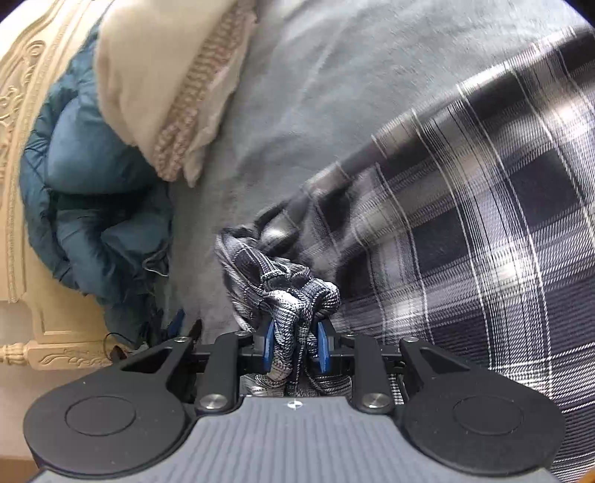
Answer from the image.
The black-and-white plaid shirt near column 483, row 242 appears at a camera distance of 11.0cm.
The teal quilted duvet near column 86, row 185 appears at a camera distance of 43.9cm.
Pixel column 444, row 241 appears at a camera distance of 12.8cm.
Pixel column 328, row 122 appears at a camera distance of 19.9cm.
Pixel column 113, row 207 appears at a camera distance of 52.2cm.
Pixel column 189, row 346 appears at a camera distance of 8.4cm.
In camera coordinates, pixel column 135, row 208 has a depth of 54.0cm.
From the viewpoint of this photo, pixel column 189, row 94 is 32.4cm away.
